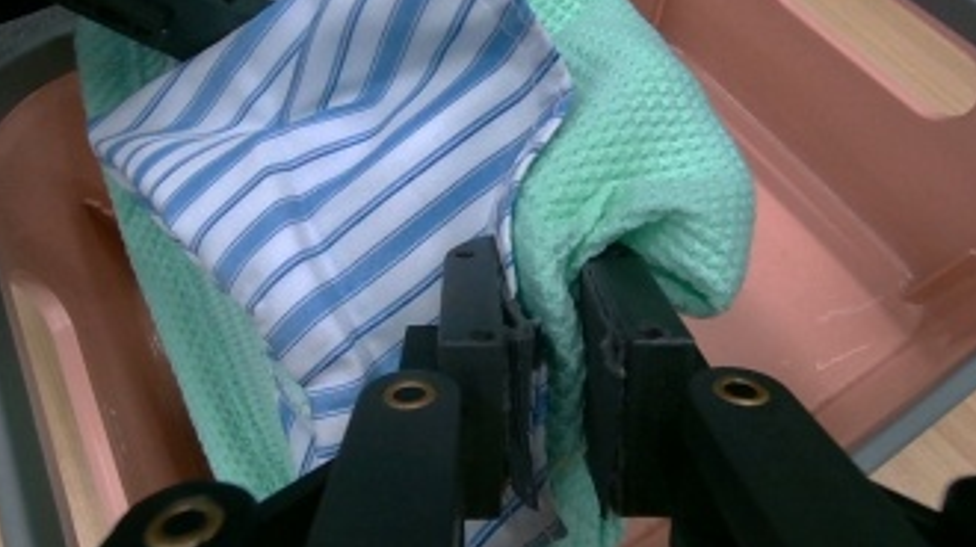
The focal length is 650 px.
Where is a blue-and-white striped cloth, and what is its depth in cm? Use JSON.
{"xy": [326, 152], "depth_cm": 11.6}
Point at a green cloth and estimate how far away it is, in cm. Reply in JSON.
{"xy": [640, 178], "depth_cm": 9.5}
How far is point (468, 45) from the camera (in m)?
0.111
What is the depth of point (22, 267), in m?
0.160
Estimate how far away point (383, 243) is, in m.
0.105
